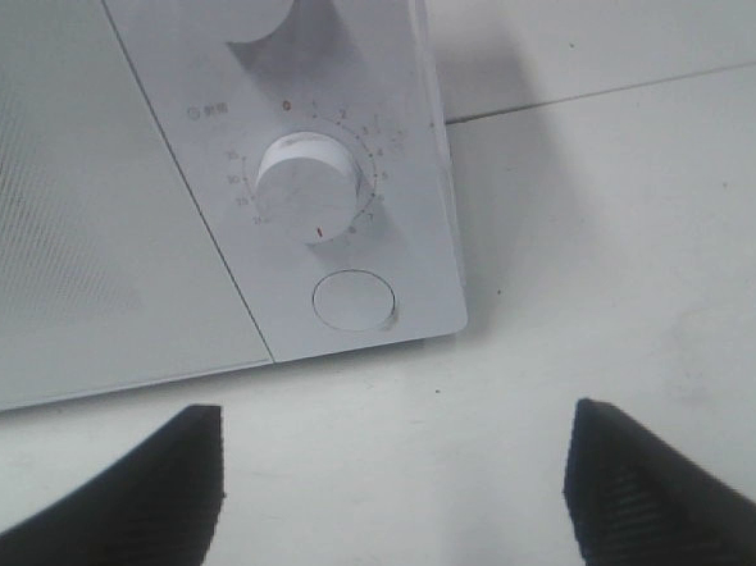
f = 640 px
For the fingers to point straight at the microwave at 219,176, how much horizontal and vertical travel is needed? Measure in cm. 6.3 cm to the left, 2.4 cm up
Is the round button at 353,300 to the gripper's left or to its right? left
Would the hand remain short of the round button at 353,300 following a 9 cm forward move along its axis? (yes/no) yes
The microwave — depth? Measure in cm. ~24.0 cm
